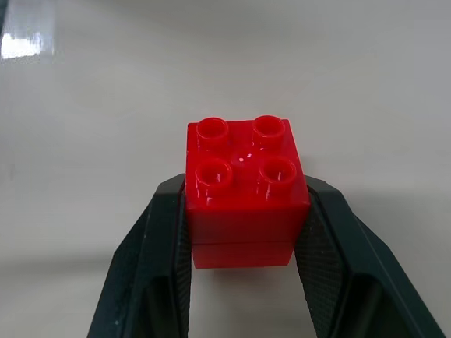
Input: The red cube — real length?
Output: 42 mm
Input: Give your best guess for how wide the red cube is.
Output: 29 mm
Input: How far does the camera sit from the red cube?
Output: 74 mm
